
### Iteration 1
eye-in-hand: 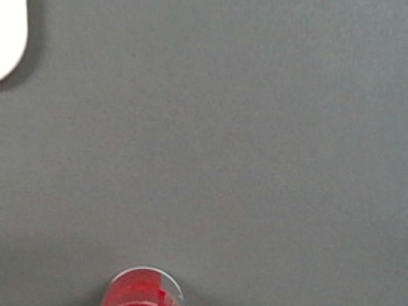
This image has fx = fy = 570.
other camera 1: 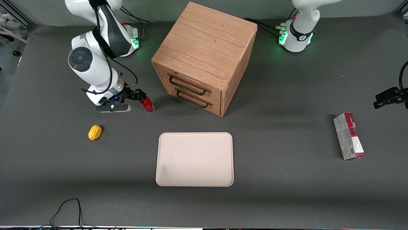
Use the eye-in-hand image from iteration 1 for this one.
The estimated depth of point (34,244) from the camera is 360 mm.

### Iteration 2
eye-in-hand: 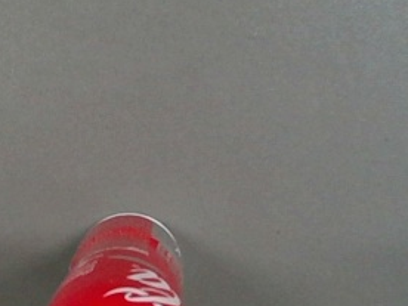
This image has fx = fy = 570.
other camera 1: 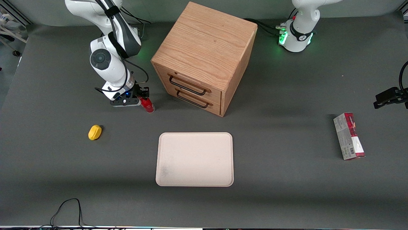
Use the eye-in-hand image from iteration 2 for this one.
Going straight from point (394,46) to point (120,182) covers 147 mm.
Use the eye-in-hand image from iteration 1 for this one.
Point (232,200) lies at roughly 367 mm from the camera.
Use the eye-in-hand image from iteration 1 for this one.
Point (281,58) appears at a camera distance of 359 mm.
